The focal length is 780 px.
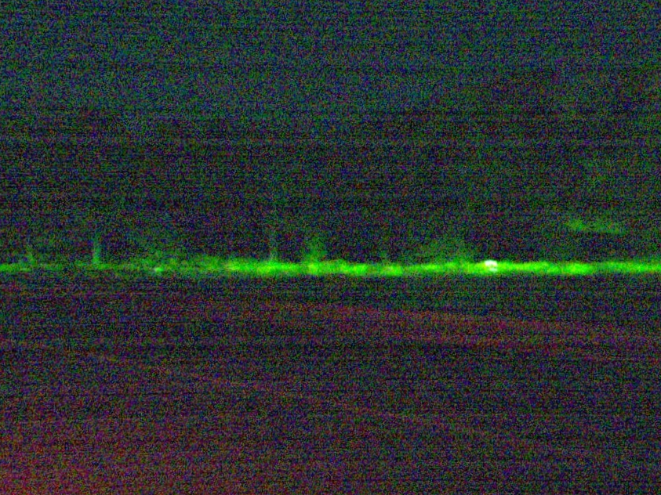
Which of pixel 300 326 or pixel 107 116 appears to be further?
pixel 107 116

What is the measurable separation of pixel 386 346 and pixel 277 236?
2170 inches

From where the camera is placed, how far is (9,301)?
16.7 m

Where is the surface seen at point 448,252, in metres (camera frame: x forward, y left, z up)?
(55.94, -8.59, -0.39)

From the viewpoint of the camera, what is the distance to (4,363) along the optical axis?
36.3 ft

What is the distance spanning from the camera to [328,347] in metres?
9.18

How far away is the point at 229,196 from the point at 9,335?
181 ft

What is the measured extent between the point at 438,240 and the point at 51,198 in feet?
110

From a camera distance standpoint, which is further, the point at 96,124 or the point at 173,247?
the point at 173,247

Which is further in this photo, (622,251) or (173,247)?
(173,247)

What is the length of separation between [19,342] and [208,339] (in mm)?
4398

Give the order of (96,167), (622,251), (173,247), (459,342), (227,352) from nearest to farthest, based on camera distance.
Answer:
(459,342), (227,352), (622,251), (96,167), (173,247)

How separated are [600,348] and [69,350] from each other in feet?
27.7

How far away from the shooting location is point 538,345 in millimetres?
6793

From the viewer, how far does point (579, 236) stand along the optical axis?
2438 inches

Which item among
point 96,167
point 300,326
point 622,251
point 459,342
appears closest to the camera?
point 459,342

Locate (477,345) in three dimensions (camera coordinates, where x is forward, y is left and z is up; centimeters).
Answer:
(745, -142, -92)

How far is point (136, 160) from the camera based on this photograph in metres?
72.6

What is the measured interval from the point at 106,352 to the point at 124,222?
193ft

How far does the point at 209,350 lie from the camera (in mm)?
10681

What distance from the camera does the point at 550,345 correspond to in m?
6.69

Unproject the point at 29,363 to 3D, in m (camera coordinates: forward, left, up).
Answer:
(10.96, 3.82, -1.46)

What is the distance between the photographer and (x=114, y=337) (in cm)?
1303
